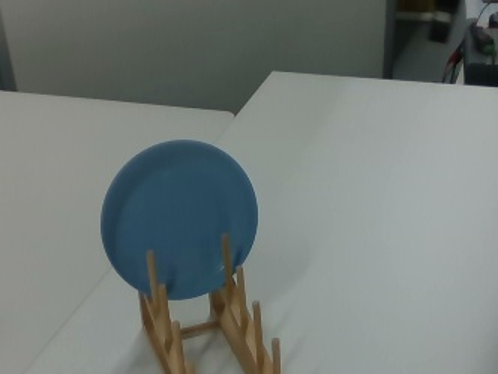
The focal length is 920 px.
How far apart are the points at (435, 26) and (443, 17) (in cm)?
1.2
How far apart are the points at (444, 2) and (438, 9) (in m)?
0.023
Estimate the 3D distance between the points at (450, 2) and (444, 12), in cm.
2.4
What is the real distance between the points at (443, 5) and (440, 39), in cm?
5.2
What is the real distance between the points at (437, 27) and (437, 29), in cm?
0.3
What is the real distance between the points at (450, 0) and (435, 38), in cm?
5.6
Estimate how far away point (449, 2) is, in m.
0.945
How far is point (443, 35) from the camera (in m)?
0.984
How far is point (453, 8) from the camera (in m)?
0.946
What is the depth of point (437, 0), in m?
0.946
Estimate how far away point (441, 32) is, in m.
0.982
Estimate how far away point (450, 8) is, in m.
0.947
